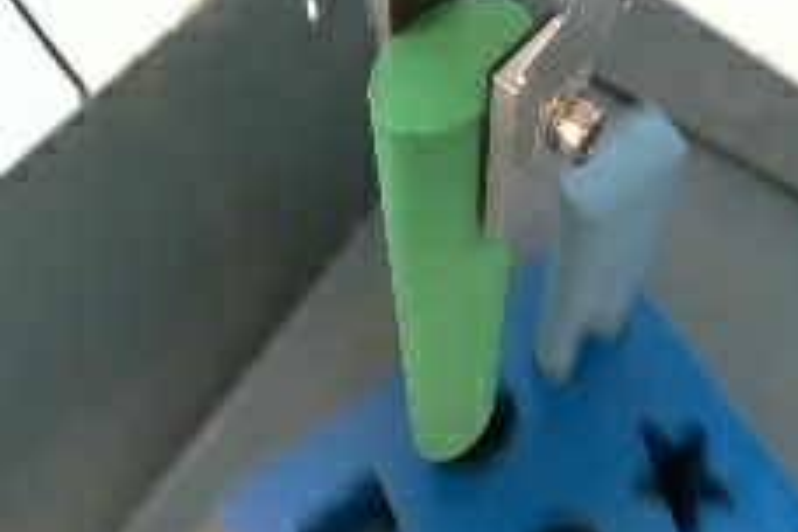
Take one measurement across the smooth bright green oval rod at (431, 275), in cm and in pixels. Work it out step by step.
Physical span ≈ 14.7 cm
Edge pixels: (417, 451), (455, 1)
Apparent span = √((455 − 417)² + (451 − 1)²) = 452 px
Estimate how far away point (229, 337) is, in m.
0.33
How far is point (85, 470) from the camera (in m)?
0.28
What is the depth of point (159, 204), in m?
0.28
